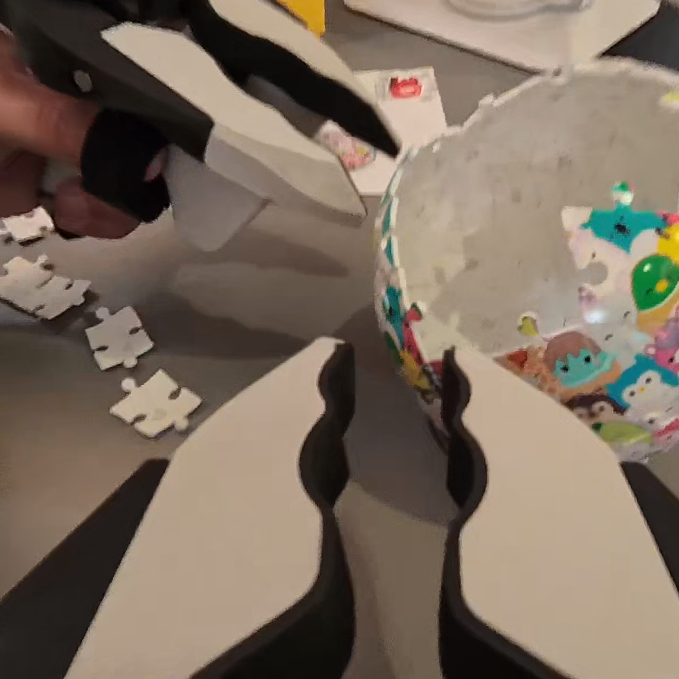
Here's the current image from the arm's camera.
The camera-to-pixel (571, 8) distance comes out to fifty-one centimetres.
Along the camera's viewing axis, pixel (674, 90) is sixteen centimetres out.
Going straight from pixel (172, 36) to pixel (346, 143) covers twenty centimetres.
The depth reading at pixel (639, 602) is seven centimetres.
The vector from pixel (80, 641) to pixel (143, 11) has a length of twenty-two centimetres.
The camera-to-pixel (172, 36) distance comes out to twenty-one centimetres.
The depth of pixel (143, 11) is twenty-three centimetres.
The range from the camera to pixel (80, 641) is seven centimetres.
